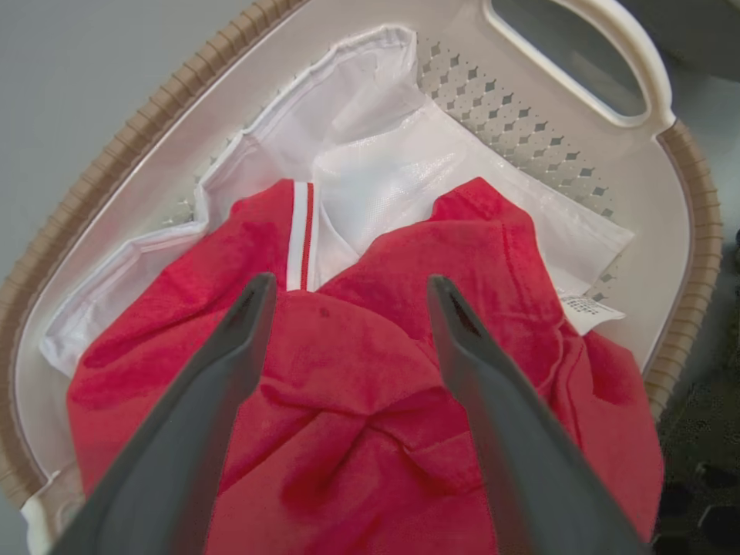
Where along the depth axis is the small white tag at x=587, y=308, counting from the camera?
Estimated at 0.201m.
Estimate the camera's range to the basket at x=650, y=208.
Roughly 0.209m from the viewpoint.
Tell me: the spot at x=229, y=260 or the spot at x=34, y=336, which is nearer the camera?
Pretty sure it's the spot at x=34, y=336.
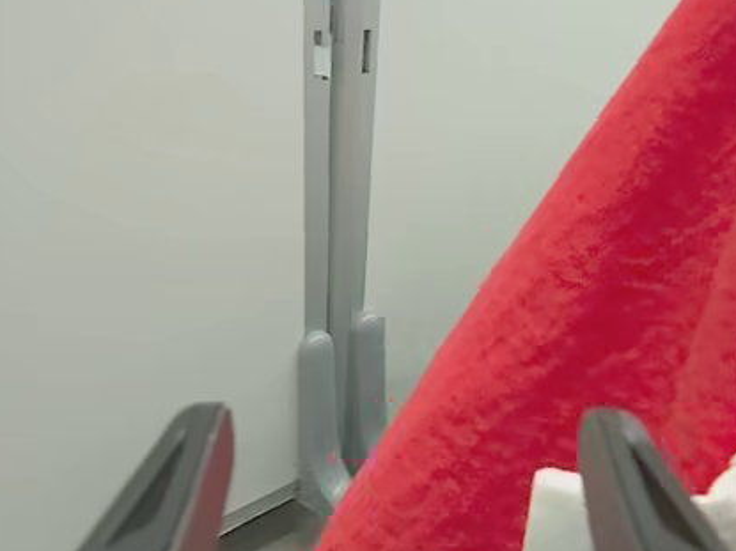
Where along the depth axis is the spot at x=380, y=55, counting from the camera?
Estimated at 0.784m.
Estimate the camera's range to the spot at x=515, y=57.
Roughly 0.916m from the viewpoint.
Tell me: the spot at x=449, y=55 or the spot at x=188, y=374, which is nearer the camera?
Pretty sure it's the spot at x=188, y=374.
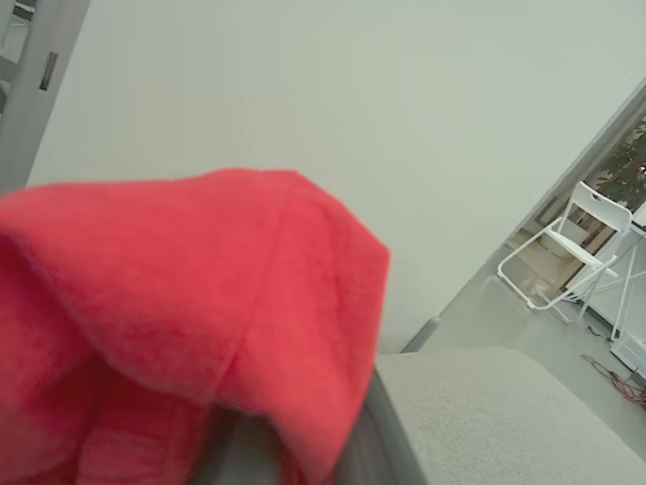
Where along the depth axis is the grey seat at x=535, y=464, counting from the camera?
Estimated at 0.552m.
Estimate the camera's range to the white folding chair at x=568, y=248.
Roughly 2.932m from the viewpoint.
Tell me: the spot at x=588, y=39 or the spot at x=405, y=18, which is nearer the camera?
Pretty sure it's the spot at x=405, y=18.
